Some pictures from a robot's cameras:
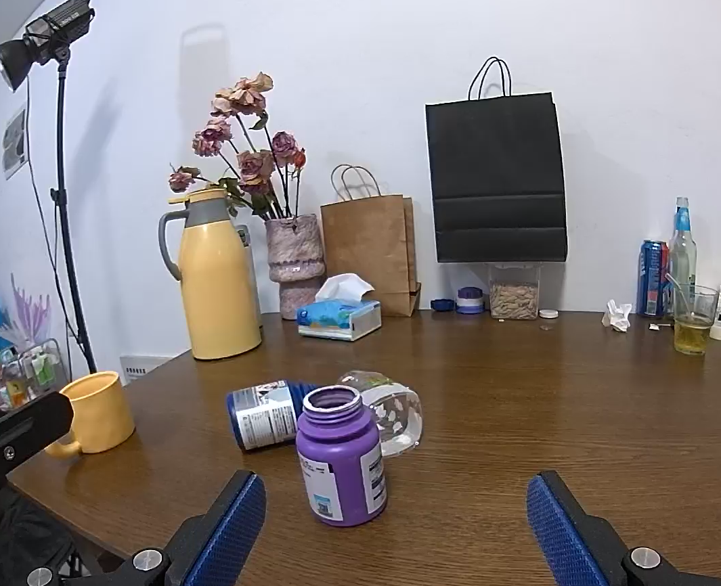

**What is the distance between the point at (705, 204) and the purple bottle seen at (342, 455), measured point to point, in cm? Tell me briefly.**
That's roughly 89.8 centimetres.

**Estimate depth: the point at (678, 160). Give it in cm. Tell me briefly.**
It's 66.1 centimetres away.

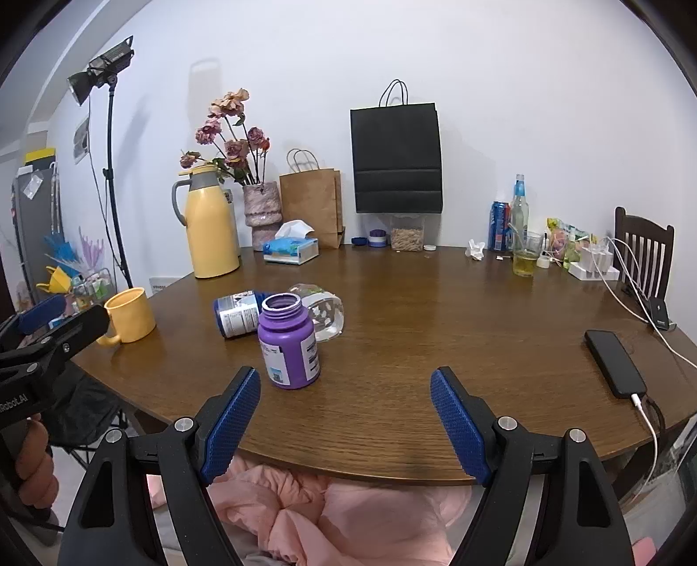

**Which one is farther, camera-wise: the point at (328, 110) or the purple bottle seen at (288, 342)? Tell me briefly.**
That's the point at (328, 110).

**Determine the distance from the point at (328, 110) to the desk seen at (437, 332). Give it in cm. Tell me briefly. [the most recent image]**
Roughly 78.4 centimetres.

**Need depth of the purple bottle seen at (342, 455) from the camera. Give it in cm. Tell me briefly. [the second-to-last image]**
26.4 centimetres from the camera.

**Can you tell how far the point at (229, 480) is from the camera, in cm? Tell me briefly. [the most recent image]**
24.4 centimetres.

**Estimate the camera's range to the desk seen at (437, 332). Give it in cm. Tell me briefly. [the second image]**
It's 37.7 centimetres away.

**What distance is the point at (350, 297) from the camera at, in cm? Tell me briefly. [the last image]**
Looks like 51.3 centimetres.

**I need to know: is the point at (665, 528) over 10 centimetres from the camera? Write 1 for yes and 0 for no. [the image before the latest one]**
1

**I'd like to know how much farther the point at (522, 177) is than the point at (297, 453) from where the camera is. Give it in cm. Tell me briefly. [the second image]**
Close to 47.5 centimetres.

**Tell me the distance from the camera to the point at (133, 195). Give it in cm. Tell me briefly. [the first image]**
Roughly 120.9 centimetres from the viewpoint.

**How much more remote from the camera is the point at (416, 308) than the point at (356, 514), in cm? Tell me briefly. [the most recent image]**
24.0 centimetres farther.

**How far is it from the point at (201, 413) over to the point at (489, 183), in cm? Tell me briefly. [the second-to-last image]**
I'd say 61.2 centimetres.

